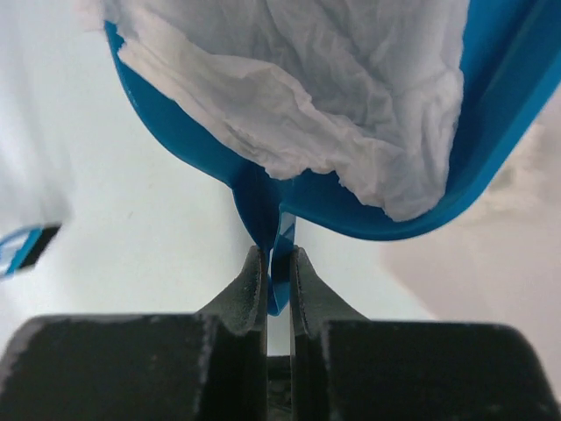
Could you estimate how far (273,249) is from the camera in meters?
0.130

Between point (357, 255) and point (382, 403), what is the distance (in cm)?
45.4

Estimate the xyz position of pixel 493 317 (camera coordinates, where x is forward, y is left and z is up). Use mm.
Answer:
(448, -282, -147)

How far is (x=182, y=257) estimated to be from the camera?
532mm

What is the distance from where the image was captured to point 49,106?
537 mm

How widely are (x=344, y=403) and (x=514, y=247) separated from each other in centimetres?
49.0

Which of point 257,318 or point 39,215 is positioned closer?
point 257,318

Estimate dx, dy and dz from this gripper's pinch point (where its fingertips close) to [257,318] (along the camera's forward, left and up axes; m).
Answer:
(-0.075, 0.004, -0.008)

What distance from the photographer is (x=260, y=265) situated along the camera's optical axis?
11.7 centimetres

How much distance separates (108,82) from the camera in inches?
20.02

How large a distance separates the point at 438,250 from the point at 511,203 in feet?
0.331

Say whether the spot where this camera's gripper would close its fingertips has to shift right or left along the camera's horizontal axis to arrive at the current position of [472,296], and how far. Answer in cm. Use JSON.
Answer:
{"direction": "right", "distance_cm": 25.5}

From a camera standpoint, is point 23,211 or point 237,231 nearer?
point 237,231

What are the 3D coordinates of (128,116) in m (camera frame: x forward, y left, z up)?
(0.511, 0.224, 0.132)

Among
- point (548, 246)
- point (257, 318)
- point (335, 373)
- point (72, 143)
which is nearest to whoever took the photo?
point (335, 373)

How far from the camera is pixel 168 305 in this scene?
0.555 meters

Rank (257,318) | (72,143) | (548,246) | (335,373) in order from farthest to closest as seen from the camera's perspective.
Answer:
(72,143)
(548,246)
(257,318)
(335,373)

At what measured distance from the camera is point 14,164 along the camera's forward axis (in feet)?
1.872

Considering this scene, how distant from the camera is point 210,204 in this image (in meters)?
0.506

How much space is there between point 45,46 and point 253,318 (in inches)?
24.53

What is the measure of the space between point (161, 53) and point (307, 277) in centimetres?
8.9

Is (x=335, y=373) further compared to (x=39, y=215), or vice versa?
(x=39, y=215)

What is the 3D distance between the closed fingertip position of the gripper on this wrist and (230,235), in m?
0.367

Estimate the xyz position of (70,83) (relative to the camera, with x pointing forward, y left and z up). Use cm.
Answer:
(52.2, 31.7, 18.4)

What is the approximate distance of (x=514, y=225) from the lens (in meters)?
0.421

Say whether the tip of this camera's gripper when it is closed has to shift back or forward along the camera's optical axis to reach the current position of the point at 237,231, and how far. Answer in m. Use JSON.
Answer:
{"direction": "forward", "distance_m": 0.355}

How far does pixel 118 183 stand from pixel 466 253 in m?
0.508
